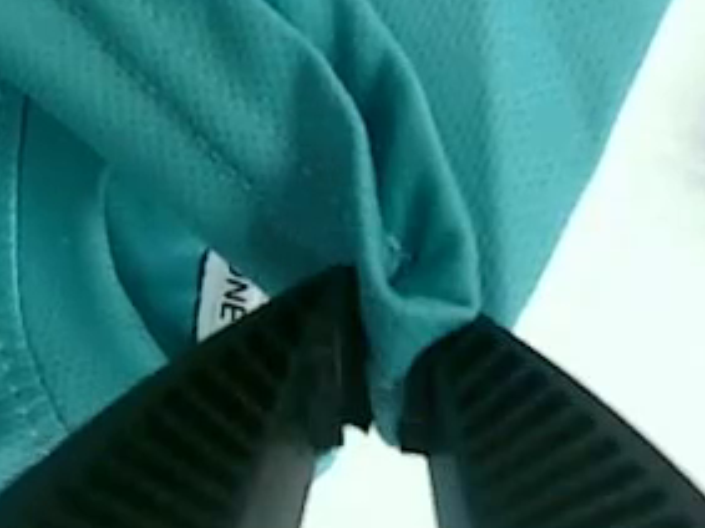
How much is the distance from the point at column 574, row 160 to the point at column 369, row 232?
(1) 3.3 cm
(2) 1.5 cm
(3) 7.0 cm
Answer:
1
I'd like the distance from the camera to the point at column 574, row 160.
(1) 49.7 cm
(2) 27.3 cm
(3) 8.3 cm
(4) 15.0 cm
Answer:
4
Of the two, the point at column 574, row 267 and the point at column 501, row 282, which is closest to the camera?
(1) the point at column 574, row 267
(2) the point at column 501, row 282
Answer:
2
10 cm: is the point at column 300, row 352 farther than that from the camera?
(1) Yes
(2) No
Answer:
1
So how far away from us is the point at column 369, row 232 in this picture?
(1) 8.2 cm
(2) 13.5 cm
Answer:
2
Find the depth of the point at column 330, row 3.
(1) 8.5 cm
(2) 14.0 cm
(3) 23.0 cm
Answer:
2
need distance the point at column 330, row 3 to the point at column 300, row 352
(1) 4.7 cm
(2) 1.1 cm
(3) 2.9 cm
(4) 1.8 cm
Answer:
1
